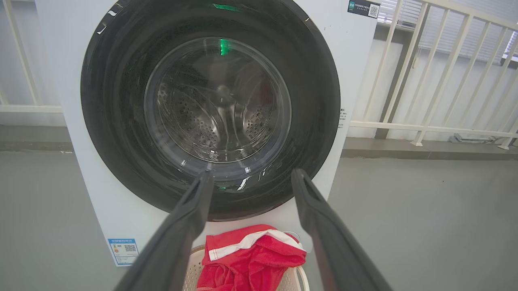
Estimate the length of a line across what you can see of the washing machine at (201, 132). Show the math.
True size: about 60.1 cm
Endpoints: (69, 132), (346, 132)
Size in the image = 346 - 69 = 277 px
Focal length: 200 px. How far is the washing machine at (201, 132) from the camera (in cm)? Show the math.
Distance = focal length * true size / size in the image = 200 * 60.1 / 277 = 43.4 cm
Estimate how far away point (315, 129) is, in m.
0.420
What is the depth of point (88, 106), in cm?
33.2
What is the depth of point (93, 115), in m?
0.340
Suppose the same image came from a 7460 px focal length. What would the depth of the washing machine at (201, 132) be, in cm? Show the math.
Distance = focal length * true size / size in the image = 7460 * 60.1 / 277 = 1618.6 cm
